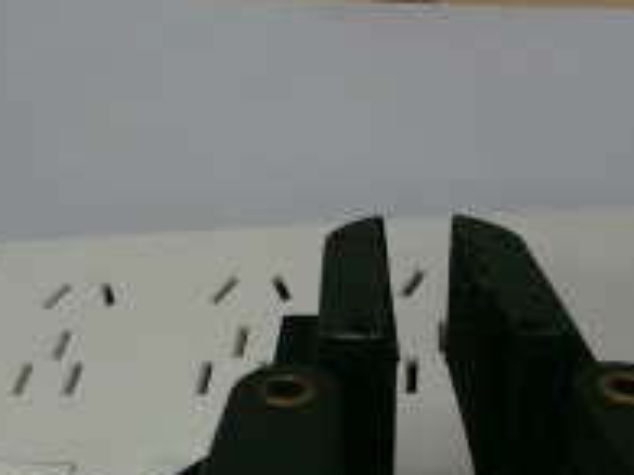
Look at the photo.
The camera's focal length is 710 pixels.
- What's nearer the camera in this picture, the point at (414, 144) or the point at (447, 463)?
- Looks like the point at (447, 463).
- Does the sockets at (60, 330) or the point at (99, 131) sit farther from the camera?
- The point at (99, 131) is the farther one.
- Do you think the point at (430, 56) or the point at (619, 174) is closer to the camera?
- The point at (619, 174) is closer to the camera.
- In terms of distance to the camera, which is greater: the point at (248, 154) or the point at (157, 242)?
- The point at (248, 154) sits farther back.
